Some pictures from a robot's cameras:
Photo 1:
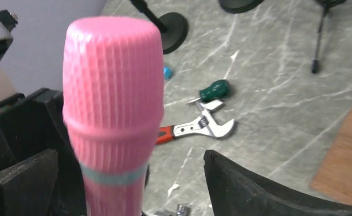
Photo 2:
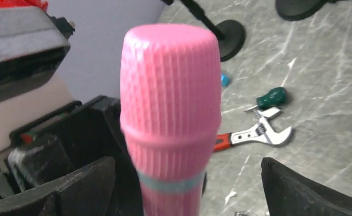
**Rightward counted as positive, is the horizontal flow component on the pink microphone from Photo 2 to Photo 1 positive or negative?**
negative

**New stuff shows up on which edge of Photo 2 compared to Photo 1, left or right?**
left

